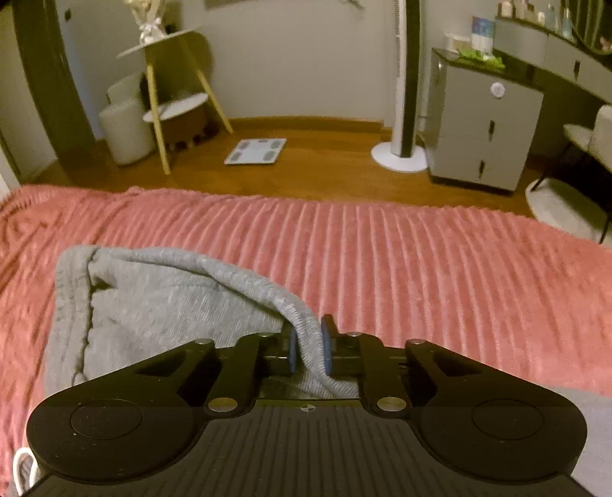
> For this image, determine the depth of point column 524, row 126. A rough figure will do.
75 centimeters
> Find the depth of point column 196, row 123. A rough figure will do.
142 centimeters
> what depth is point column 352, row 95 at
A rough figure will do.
129 centimeters
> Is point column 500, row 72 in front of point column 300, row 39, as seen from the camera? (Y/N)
Y
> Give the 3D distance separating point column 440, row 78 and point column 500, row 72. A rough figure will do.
24 centimeters
